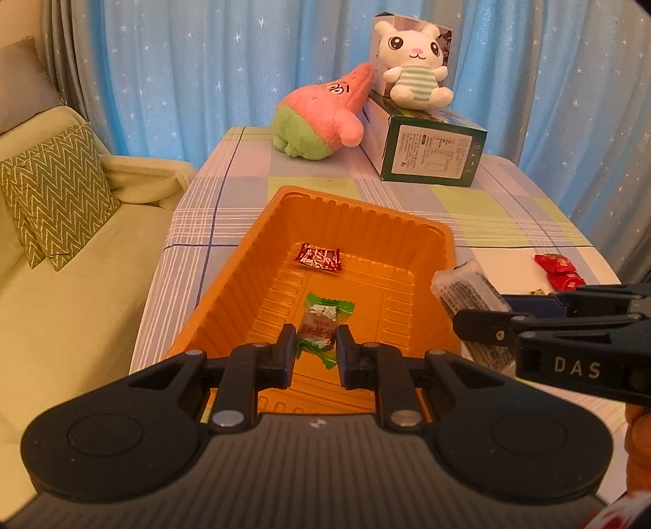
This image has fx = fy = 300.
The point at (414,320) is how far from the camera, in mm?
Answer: 309 millimetres
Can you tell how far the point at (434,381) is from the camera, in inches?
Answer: 3.3 inches
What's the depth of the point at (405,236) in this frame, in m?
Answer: 0.352 metres
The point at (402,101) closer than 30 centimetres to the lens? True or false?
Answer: False
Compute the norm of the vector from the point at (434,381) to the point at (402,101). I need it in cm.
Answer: 49.4 centimetres
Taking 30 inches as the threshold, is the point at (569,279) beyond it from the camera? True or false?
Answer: False
